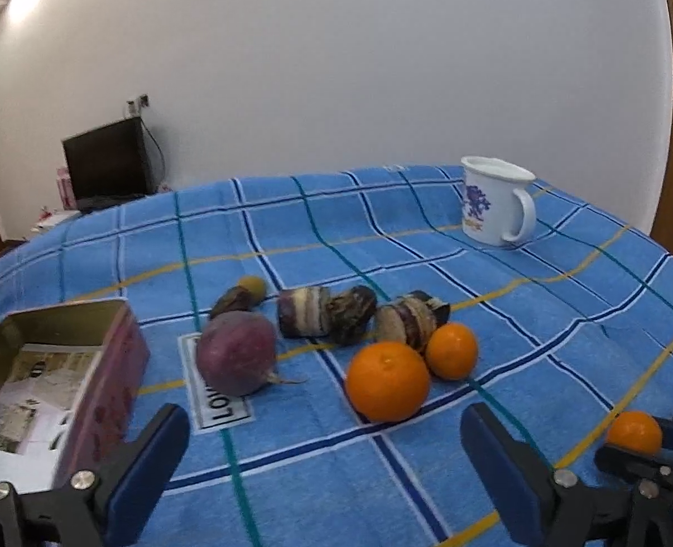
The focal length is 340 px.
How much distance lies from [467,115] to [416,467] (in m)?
1.301

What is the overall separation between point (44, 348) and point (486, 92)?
1.405m

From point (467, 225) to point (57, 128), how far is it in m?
2.670

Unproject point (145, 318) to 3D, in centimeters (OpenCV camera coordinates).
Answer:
(-16.7, 3.6, 26.4)

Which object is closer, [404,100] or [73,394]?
[73,394]

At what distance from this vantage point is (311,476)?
0.147 m

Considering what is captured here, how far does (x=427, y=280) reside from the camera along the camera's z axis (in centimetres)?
31.3

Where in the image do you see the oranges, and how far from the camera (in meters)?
[387,380], 0.171 meters

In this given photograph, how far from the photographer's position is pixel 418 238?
40.5 centimetres

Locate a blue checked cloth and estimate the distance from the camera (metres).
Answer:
(390, 516), 0.126 metres

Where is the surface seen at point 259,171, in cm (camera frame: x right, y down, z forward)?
(-34.7, -47.3, 149.4)

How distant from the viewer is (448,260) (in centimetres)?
34.9

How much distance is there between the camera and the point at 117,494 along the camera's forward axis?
0.181 feet

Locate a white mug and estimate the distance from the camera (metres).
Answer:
(496, 207), 0.374 metres

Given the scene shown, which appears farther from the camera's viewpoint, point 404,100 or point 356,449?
point 404,100

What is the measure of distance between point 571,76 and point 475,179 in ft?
3.660

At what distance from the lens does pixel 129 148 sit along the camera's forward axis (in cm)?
145.5

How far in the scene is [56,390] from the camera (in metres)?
0.181

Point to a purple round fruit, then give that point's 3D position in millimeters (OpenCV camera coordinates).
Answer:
[236, 352], at (-54, 42, 177)

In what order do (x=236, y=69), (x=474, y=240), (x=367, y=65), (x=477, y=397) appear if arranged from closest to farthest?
(x=477, y=397) → (x=474, y=240) → (x=367, y=65) → (x=236, y=69)

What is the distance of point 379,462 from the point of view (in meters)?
0.153

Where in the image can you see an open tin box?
[27,376]
